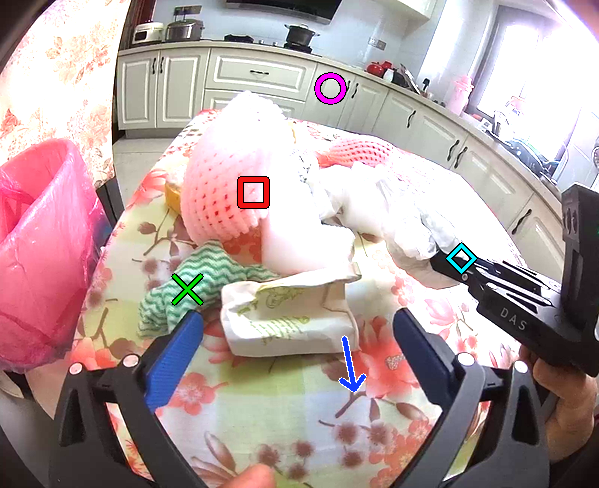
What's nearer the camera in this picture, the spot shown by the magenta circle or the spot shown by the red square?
spot shown by the red square
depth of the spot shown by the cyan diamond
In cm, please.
14.9
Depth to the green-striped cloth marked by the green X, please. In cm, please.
12.7
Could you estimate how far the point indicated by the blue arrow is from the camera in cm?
14.0
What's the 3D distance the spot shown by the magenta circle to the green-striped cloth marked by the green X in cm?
171.0
